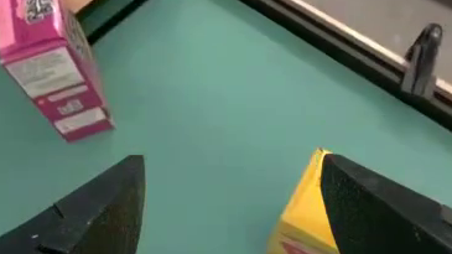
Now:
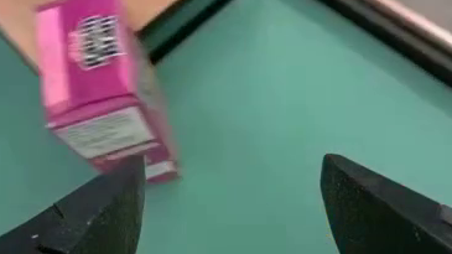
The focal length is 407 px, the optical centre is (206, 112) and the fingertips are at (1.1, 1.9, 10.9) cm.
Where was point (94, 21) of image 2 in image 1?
out of view
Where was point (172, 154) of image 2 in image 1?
[103, 102]
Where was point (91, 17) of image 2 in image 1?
out of view
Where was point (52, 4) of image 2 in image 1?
out of view
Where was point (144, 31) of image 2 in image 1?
[80, 14]
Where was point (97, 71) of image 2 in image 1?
[37, 24]
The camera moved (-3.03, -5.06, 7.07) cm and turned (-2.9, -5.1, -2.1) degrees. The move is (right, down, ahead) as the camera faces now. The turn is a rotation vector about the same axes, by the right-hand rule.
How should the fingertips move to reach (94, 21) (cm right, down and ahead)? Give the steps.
Same point in image 1: out of view, so can't triangulate
Depth ≈ 18.9 cm
Right of the camera = (x - centre x) × depth / focal length = (94 - 206) × 18.9 / 407 = -5.2 cm
Down from the camera = (y - centre y) × depth / focal length = (21 - 112) × 18.9 / 407 = -4.2 cm
Offset = (right, down, depth) - fingertips = (-5.2, -4.2, 18.9) - (1.1, 1.9, 10.9) = (-6.3, -6.1, 8.0) cm
Would closing now pinch that exact spot? no
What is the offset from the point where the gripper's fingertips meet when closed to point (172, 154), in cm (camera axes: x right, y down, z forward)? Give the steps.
Same point in image 1: (103, 102)
Lens distortion: small
With the camera's turn undone = (103, 102) rotated by (2.9, 5.1, 2.1) degrees = (141, 79)
Parallax in y = 79 - 154 = -75 px
Pixels from centre = 79 - 112 = -33 px
Depth = (focal length × move down - pixels from centre × move ahead) / parallax = (407 × (-5.06) - (-33) × 7.07) / (-75) = (-2059.42 - (-233.31)) / (-75) = -1826.11 / (-75) = 24.3 cm
Right of the camera = (x - centre x) × depth / focal length = (172 - 206) × 24.3 / 407 = -2.0 cm
Down from the camera = (y - centre y) × depth / focal length = (154 - 112) × 24.3 / 407 = 2.5 cm
Offset = (right, down, depth) - fingertips = (-2.0, 2.5, 24.3) - (1.1, 1.9, 10.9) = (-3.1, 0.6, 13.4) cm
Would closing now pinch that exact spot? no
